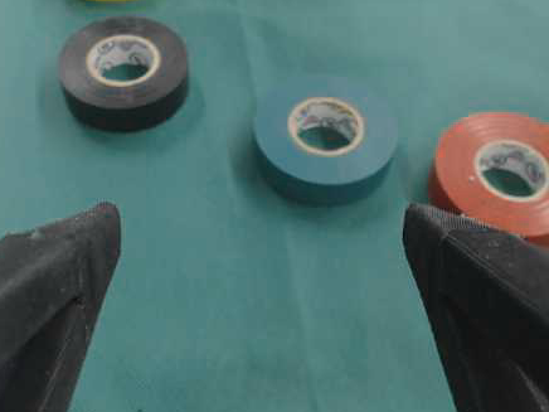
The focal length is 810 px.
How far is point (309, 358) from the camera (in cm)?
34.2
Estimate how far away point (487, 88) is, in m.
0.442
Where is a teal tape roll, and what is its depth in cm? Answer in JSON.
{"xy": [326, 137], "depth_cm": 41.6}
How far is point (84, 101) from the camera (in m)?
0.399
